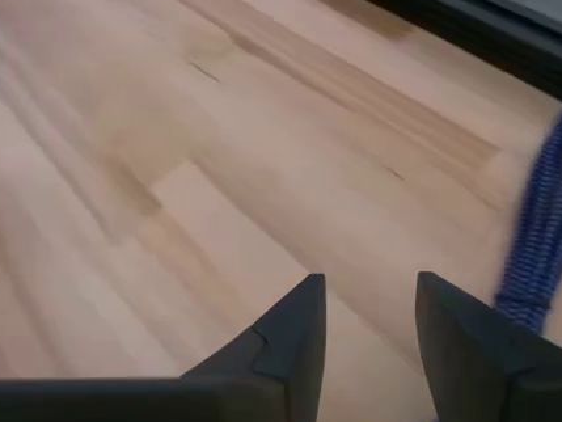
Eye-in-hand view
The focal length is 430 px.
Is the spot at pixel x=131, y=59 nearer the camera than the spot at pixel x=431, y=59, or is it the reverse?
The spot at pixel x=431, y=59.
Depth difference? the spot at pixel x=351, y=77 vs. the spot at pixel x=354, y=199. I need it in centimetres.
3.3 centimetres.
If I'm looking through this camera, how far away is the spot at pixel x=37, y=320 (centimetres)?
18.3 centimetres.
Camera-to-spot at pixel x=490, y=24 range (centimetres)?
18.7 centimetres.
